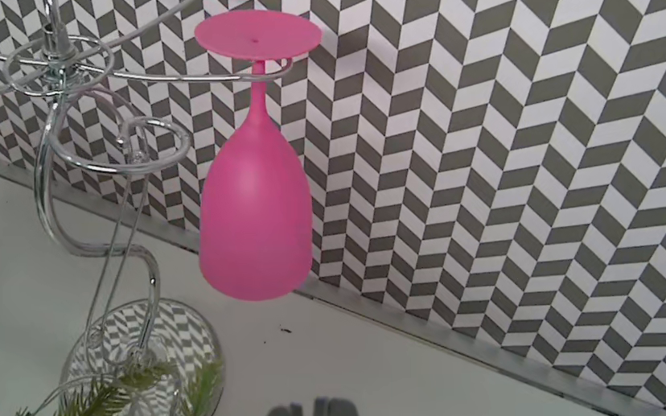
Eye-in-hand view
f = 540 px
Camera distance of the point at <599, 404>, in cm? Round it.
58
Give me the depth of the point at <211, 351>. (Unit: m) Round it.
0.54
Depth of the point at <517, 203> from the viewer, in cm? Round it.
48
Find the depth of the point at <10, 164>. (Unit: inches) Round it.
26
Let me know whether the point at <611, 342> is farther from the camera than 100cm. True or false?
false
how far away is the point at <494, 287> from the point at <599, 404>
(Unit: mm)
139
